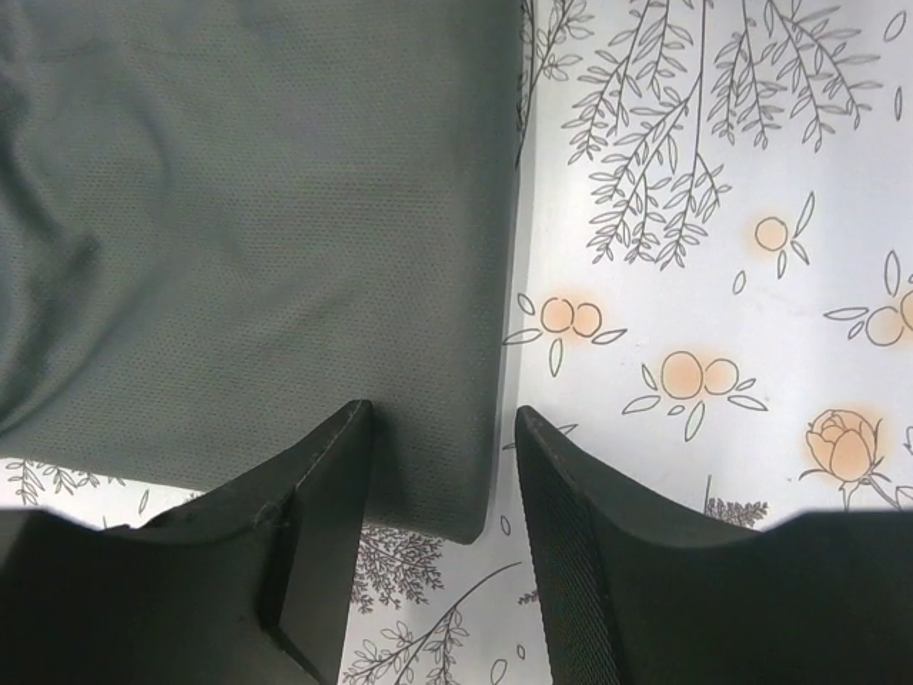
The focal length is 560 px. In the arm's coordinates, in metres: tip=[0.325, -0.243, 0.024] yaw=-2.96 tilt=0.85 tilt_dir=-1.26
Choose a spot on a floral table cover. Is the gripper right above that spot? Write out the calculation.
Floral table cover: at (708, 324)
Spot straight below the gripper: (443, 412)
Gap right in the image ≈ 0.071 m
Gap up in the image ≈ 0.025 m
Image right, in the arm's axes = (cos(yaw), sin(yaw)) = (cos(-2.96), sin(-2.96)) = (-0.984, -0.181)
Image up, in the arm's axes = (-sin(yaw), cos(yaw)) = (0.181, -0.984)
Move = gap right × image right + gap up × image up = 0.071 × (-0.984, -0.181) + 0.025 × (0.181, -0.984) = (-0.065, -0.037) m
New position = tip + move = (0.325, -0.243) + (-0.065, -0.037) = (0.260, -0.280) m
Distance to move = √((-0.065)² + (-0.037)²) = 0.075 m
Lined up (within 0.02 m)? 0.075 ≥ 0.02, so no
